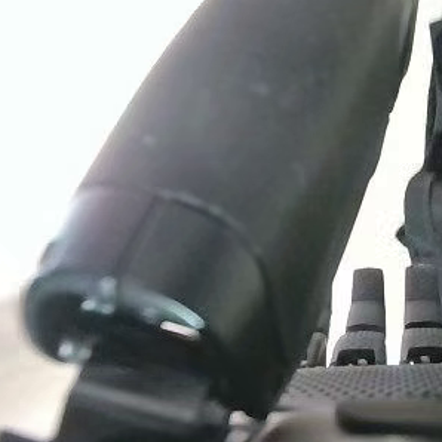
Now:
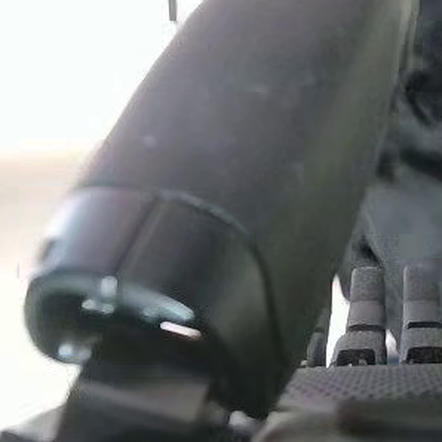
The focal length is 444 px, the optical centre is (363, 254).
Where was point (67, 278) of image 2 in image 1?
on the gripper
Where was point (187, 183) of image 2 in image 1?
on the gripper
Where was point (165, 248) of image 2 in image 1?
on the gripper
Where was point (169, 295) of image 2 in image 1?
on the gripper
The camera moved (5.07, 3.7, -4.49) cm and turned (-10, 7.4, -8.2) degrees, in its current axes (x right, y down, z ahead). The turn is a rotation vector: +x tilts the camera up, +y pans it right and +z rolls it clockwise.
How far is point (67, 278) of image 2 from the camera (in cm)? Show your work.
Same point in image 1: it moves with the camera, so can't triangulate
Estimated depth: about 5.2 cm
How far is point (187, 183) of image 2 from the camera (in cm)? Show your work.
Same point in image 1: it moves with the camera, so can't triangulate
Estimated depth: about 5.6 cm
